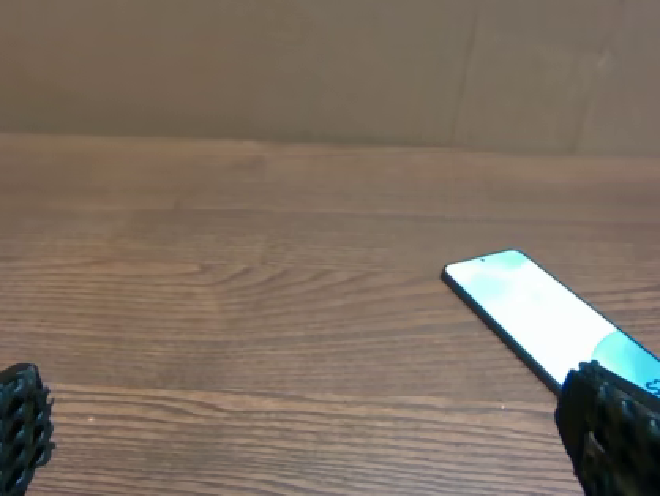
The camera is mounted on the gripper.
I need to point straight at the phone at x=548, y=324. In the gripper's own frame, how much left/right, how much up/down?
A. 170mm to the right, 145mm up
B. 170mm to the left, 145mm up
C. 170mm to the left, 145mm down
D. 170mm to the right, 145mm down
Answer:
D.
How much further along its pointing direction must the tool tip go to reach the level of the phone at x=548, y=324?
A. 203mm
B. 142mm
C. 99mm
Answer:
A.
